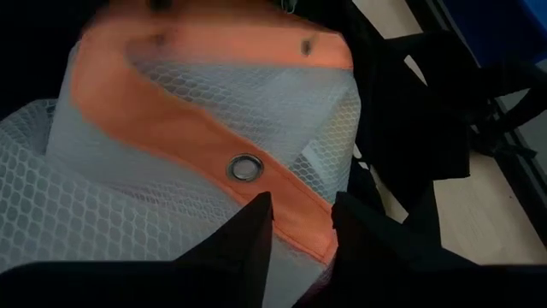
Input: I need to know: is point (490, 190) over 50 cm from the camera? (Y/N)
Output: N
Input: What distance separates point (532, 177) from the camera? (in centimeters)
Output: 25.5 cm
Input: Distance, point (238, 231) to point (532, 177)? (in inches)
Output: 12.2 in
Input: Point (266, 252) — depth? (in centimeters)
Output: 8.5 cm
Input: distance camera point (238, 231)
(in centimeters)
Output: 7.1 cm
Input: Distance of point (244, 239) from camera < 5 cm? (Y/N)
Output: N
